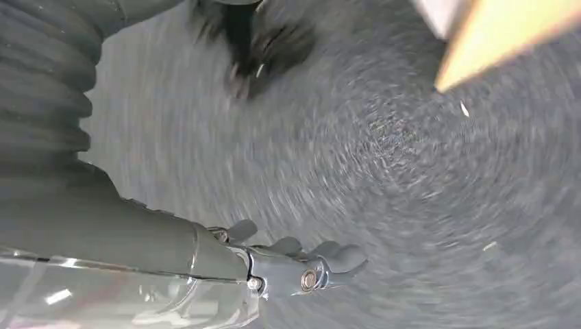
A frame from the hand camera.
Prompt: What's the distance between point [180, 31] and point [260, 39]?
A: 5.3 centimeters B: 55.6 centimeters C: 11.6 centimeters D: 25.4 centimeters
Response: D

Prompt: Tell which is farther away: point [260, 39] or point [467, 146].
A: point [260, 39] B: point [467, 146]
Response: A

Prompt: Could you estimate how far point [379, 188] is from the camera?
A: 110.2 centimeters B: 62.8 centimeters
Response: B

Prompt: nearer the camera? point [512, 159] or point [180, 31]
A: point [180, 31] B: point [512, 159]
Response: B

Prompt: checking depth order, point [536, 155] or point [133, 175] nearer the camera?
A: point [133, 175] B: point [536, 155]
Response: B

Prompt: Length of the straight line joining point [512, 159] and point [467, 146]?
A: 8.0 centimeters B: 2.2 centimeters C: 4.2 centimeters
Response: A

